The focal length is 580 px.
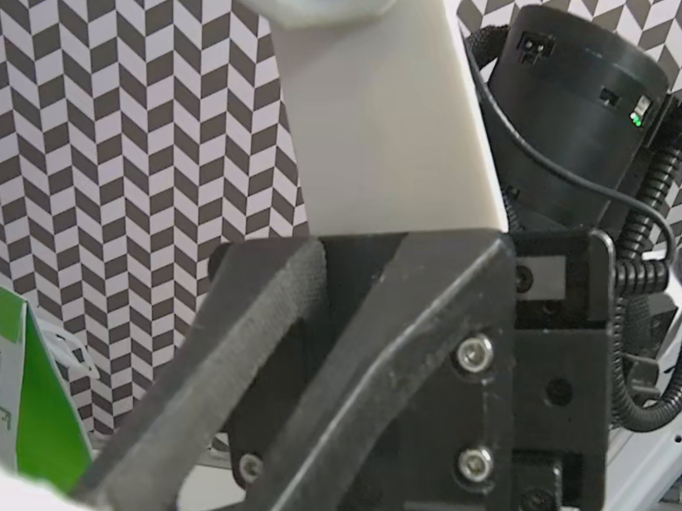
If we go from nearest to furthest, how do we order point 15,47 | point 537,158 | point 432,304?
point 432,304 → point 537,158 → point 15,47

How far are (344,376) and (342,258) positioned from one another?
0.048m

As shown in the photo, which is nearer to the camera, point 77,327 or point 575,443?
point 575,443

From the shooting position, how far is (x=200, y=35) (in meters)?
0.577

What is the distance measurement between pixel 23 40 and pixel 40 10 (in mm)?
31

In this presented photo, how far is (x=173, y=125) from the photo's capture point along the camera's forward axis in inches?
23.74

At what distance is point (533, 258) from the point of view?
4.90 inches

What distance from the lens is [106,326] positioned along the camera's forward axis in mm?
677

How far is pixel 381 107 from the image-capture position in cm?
12.2

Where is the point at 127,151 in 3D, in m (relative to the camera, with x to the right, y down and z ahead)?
(-0.204, -0.087, 0.611)

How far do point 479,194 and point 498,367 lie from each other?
32mm

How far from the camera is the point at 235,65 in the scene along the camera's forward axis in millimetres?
585

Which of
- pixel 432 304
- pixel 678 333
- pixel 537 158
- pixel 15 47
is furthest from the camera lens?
pixel 15 47

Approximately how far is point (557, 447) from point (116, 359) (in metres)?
0.654

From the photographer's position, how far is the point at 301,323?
0.122 m

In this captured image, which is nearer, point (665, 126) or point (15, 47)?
point (665, 126)

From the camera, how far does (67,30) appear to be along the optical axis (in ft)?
1.887

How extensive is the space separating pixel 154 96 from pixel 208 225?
123mm

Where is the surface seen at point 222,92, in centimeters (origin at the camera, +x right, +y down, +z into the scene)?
(-10.7, -13.6, 59.3)

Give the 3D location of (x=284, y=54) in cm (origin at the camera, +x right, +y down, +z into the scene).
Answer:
(-1.1, -3.7, 12.9)

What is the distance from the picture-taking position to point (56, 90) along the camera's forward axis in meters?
0.592

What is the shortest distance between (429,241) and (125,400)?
688 mm

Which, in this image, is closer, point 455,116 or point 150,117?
point 455,116
